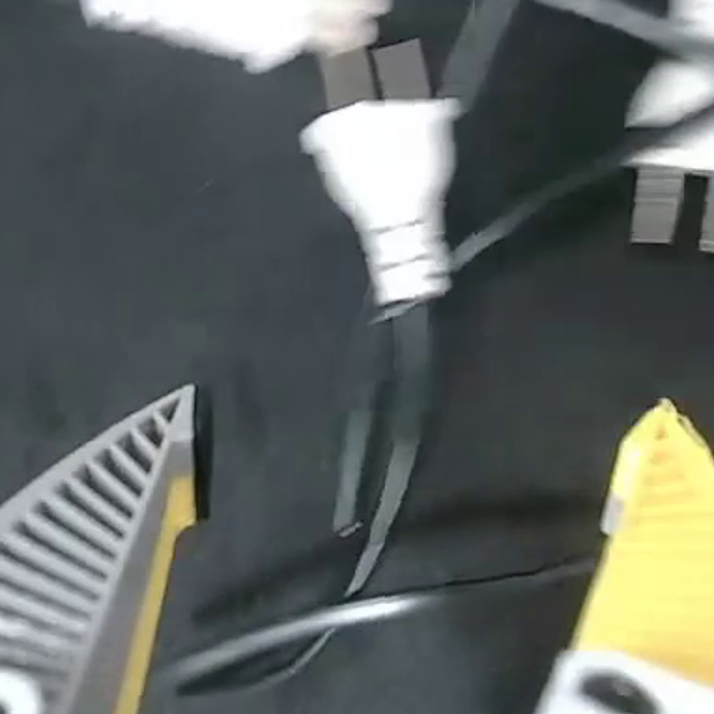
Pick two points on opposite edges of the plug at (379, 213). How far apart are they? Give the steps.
True span ≈ 4.4 cm
Endpoints: (379, 101), (379, 303)
Span in pixels = 303 - 101 = 202 px
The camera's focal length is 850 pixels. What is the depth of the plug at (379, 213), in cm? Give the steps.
Distance = focal length * true span / span in pixels = 850 * 4.4 / 202 = 18.5 cm
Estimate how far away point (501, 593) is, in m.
0.188
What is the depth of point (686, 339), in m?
0.174
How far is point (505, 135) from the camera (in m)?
0.178
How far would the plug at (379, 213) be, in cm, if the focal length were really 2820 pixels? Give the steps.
Distance = focal length * true span / span in pixels = 2820 * 4.4 / 202 = 61.4 cm
